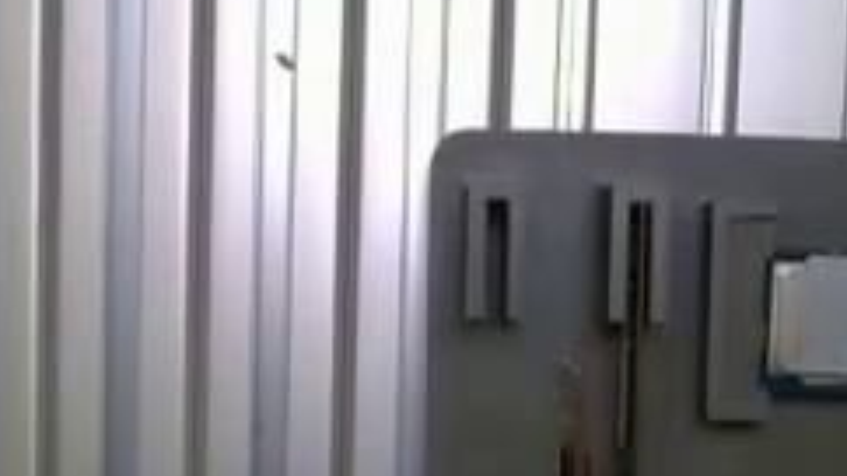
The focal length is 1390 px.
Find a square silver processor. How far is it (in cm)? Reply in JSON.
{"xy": [831, 320], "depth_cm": 35.8}
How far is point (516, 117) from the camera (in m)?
0.370
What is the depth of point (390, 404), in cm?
37.6
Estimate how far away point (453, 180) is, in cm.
36.3
